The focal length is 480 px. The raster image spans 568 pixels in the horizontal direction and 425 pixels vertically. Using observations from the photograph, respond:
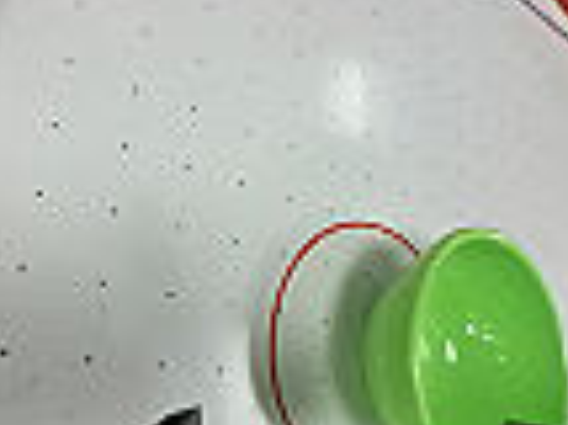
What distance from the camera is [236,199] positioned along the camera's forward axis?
207 millimetres

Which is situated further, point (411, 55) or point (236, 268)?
point (411, 55)

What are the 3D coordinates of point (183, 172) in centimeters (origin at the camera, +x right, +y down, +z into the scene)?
(-4.1, -1.6, 19.5)

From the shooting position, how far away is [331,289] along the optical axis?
0.227m

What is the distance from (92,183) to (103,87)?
0.039m

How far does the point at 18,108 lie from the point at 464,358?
234 millimetres

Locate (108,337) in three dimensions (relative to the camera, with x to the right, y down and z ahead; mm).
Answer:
(-61, 43, 164)

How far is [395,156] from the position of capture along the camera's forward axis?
27.6 cm

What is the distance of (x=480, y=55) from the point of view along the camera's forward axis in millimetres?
355

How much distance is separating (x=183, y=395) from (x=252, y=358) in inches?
1.27

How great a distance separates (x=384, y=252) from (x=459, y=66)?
6.30 inches

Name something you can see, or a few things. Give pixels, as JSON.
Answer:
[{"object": "red ring", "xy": [278, 332]}]

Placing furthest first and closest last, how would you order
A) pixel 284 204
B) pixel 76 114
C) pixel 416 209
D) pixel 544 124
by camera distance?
pixel 544 124, pixel 416 209, pixel 284 204, pixel 76 114

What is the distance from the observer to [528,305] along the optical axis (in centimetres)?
24.3

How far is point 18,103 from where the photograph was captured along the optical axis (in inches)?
6.43

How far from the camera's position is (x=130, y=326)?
169 millimetres

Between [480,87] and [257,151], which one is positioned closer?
[257,151]

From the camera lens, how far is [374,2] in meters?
0.294
